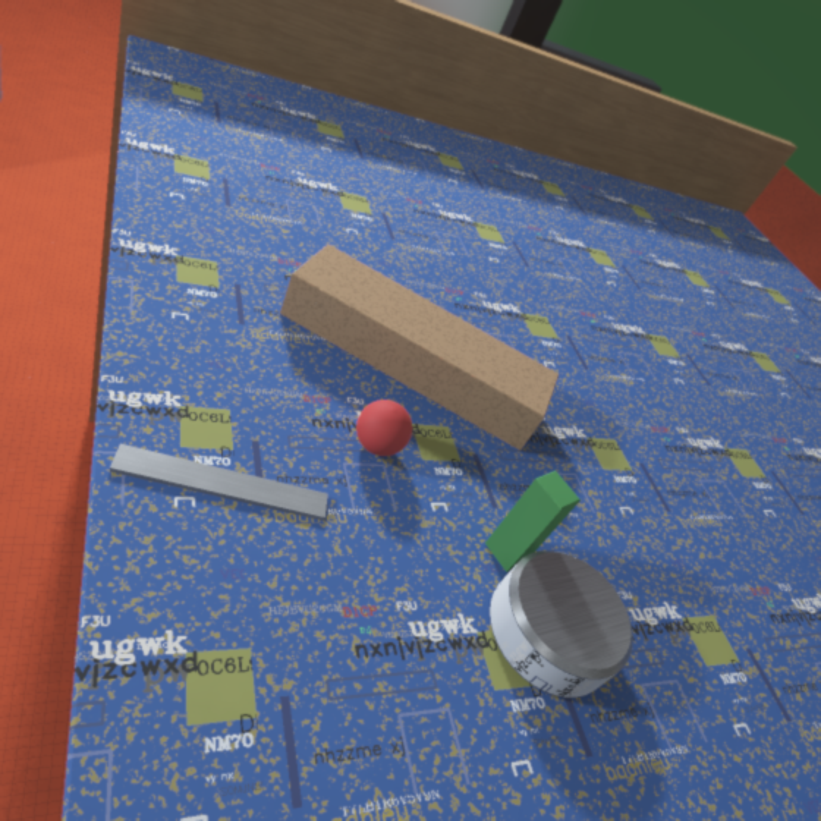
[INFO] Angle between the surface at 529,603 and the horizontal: 0°
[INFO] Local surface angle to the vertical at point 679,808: 90°
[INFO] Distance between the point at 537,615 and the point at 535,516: 6.1 cm
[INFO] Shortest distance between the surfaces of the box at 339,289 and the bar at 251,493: 14.3 cm
